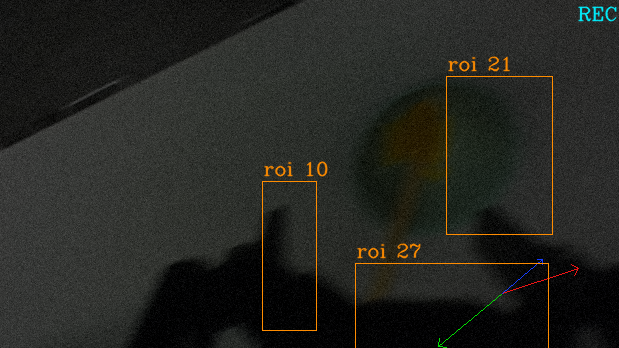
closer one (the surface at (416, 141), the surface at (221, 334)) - The surface at (416, 141)
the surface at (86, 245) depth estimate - 465 mm
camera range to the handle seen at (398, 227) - 371 mm
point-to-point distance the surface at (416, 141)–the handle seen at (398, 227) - 94 mm
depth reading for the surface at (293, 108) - 405 mm
